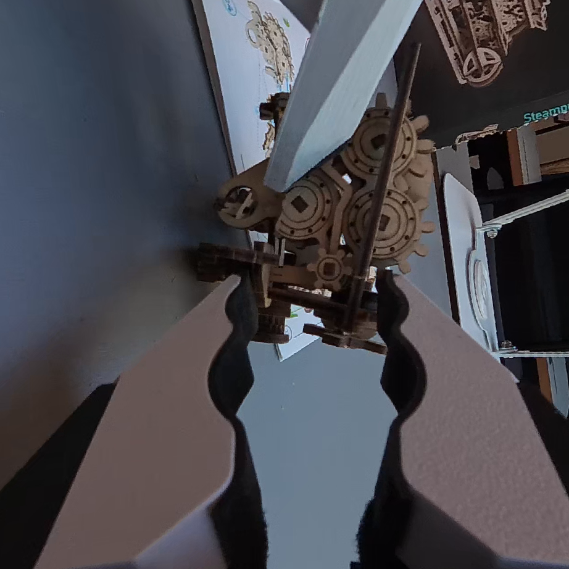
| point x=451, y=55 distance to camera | 36.1 centimeters. |
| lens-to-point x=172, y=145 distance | 16.8 centimeters. |
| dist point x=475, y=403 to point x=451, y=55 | 34.5 centimeters. |
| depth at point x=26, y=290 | 12.0 centimeters. |
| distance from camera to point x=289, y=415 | 19.8 centimeters. |
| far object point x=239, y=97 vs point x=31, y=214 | Point x=239, y=97. |
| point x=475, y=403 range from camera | 8.4 centimeters. |
